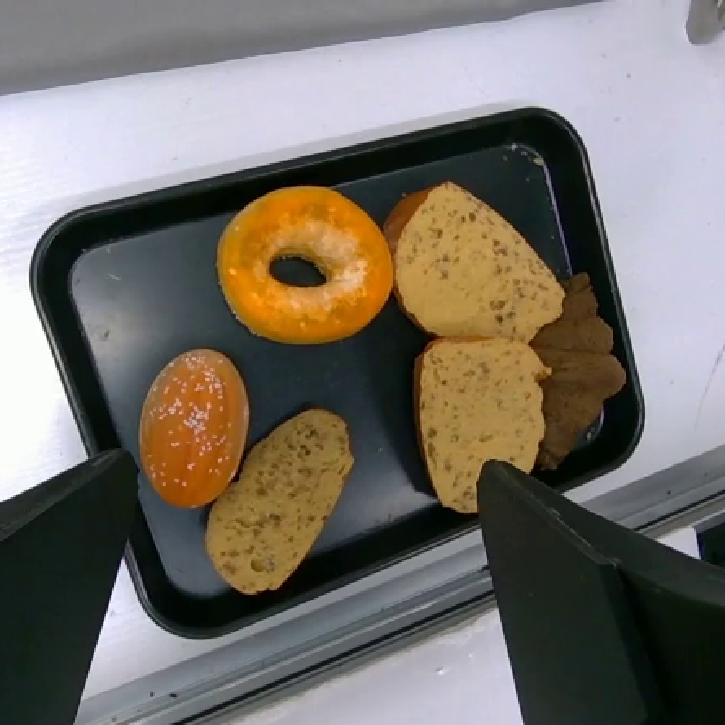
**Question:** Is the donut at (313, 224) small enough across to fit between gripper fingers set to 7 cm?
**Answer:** No.

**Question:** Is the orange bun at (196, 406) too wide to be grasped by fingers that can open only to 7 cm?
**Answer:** No.

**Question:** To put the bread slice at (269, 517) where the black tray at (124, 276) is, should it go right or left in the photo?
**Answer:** left

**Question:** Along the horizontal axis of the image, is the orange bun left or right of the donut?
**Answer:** left

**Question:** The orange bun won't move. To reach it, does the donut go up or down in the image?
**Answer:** down

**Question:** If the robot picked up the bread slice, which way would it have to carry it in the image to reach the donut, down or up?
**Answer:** up

